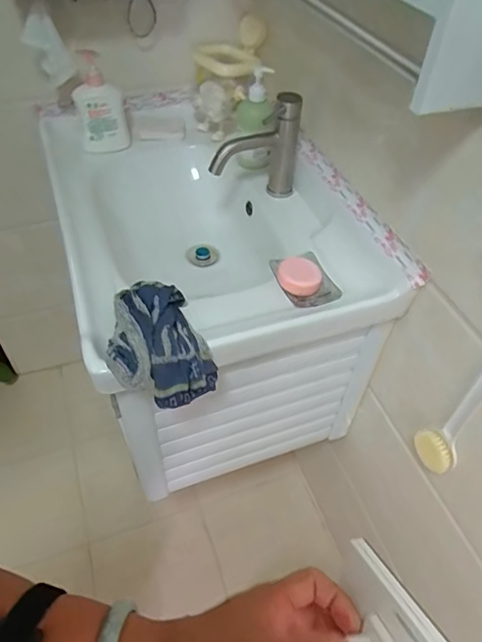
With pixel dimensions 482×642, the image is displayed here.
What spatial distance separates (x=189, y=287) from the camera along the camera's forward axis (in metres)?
0.998

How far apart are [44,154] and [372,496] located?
1.122 meters

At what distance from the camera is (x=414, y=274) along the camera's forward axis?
696 mm

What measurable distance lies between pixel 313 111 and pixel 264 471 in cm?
97.2

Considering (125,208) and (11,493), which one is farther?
(11,493)

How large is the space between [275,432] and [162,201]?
62.2 centimetres

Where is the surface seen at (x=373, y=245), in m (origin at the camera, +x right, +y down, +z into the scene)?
(0.206, -0.118, 0.744)

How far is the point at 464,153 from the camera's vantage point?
1.841 ft

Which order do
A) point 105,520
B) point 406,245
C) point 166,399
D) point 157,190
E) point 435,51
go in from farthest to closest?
point 105,520, point 157,190, point 406,245, point 166,399, point 435,51

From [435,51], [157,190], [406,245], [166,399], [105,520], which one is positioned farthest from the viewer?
[105,520]

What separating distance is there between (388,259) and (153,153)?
0.632 m

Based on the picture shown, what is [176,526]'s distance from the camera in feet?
4.319

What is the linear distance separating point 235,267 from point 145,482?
46.4 cm

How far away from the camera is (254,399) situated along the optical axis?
0.811m

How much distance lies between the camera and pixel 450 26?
0.417 m

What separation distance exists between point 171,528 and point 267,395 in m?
0.706

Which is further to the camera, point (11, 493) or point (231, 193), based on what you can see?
point (11, 493)

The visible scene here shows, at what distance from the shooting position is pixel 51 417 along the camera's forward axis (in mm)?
1619

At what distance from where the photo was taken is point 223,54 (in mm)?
1015

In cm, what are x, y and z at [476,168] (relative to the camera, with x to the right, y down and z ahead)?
(27.4, -17.8, 55.5)

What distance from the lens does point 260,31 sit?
980mm

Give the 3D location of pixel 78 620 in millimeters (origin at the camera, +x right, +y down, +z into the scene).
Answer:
(-103, 190, 303)

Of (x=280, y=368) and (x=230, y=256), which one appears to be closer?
(x=280, y=368)
